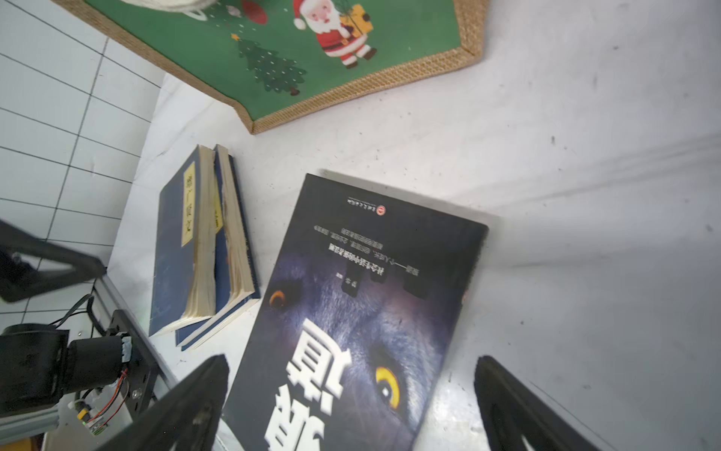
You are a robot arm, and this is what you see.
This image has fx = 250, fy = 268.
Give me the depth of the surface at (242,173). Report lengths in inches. Roughly 12.1 inches.
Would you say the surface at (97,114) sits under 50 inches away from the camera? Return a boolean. true
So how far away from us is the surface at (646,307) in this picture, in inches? About 4.2 inches from the camera.
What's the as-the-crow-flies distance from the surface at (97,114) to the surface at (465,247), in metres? I'd say 0.747 metres.
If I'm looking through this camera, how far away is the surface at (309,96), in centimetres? Approximately 24.4 centimetres.
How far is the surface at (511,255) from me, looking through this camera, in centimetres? Roughly 13.8 centimetres from the viewpoint.
